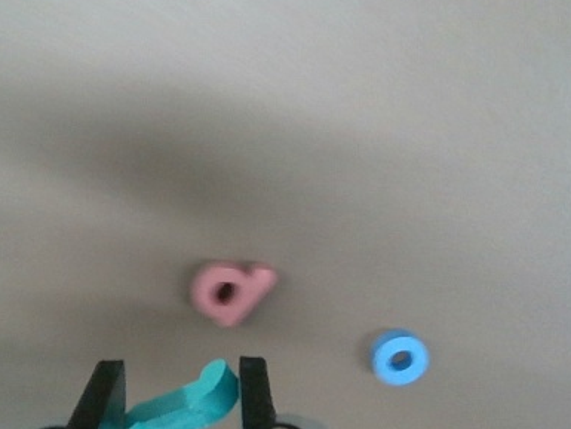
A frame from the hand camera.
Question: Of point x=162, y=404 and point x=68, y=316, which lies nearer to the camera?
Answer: point x=162, y=404

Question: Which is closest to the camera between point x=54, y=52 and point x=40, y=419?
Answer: point x=54, y=52

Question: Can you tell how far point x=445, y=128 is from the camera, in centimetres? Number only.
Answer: 25.3

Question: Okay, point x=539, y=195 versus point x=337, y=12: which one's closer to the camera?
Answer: point x=337, y=12

